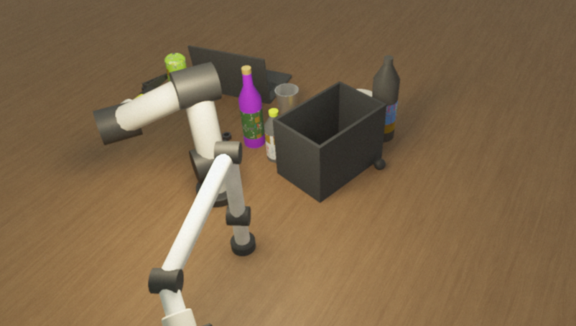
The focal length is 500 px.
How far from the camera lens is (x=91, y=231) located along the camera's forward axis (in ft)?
4.911

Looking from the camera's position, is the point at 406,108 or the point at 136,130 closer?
the point at 136,130

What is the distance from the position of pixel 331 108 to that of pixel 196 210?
73.8 cm

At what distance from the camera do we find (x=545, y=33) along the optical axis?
2295mm

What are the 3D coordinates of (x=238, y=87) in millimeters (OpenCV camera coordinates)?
(-197, -300, 1966)

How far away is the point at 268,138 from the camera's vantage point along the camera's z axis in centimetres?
163.4

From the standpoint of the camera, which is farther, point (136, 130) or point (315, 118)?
point (315, 118)

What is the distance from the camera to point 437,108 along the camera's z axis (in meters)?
1.886

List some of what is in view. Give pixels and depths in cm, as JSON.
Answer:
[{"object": "cup", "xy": [286, 100], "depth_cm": 183.7}, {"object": "laptop", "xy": [233, 72], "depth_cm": 191.6}, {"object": "bottle", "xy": [387, 93], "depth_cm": 161.6}]

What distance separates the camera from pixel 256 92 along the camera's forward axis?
1644 mm

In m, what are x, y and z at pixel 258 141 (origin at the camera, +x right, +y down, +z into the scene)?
(-0.104, -0.077, 1.743)

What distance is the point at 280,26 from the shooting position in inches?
97.45

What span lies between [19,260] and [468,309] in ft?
4.070

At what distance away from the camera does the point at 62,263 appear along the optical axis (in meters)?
1.411

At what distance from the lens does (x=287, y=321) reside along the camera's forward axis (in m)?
1.235

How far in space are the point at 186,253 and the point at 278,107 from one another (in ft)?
3.252

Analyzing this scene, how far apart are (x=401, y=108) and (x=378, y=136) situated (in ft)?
1.178

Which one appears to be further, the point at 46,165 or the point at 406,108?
the point at 406,108
